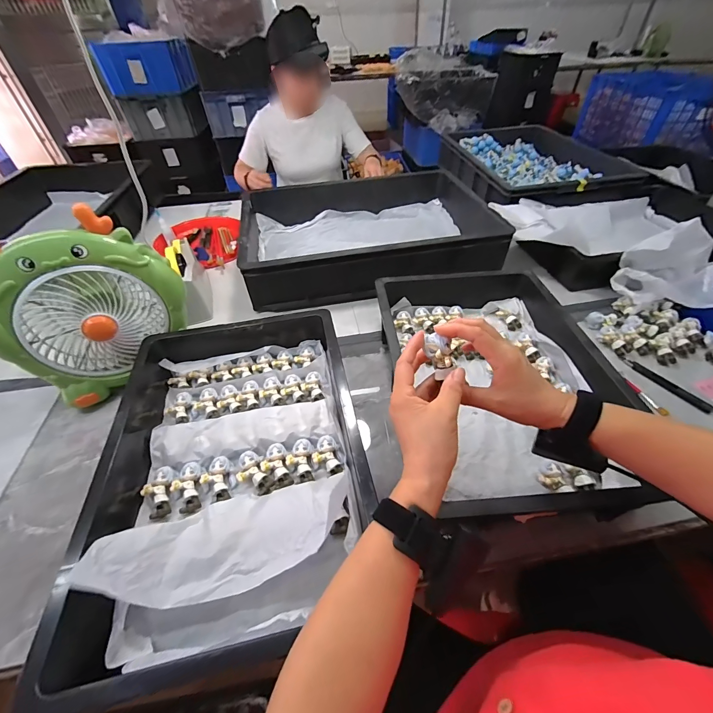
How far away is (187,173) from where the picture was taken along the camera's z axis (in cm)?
211.6

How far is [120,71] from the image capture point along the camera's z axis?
66.14 inches

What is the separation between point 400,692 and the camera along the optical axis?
1.662 ft

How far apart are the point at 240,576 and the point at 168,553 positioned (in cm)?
8.2

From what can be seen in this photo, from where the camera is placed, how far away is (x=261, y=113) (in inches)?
45.59

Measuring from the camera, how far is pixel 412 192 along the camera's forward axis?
96.2 centimetres

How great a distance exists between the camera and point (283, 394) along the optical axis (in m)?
0.527

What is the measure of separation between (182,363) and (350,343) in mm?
294

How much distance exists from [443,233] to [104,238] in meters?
0.743

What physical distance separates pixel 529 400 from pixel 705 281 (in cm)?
53.6

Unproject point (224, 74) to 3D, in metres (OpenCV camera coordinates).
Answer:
(-0.671, -1.433, 1.678)

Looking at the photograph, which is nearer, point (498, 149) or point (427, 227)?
point (427, 227)

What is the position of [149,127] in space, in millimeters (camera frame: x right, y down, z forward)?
(-1189, -1318, 1898)

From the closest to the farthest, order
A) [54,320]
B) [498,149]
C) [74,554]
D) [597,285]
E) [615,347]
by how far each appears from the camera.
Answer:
1. [74,554]
2. [54,320]
3. [615,347]
4. [597,285]
5. [498,149]

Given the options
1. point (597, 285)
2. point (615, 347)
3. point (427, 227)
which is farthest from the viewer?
point (427, 227)

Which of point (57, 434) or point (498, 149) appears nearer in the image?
point (57, 434)

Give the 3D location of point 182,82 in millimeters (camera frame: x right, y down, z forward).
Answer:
(-940, -1480, 1780)

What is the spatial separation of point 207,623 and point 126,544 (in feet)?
0.377

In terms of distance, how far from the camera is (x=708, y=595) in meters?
0.416

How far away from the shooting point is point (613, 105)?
168.6 cm

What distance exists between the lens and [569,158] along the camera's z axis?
1027 millimetres

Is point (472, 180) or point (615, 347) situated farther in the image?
point (472, 180)

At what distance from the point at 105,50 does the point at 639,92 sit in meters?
2.575
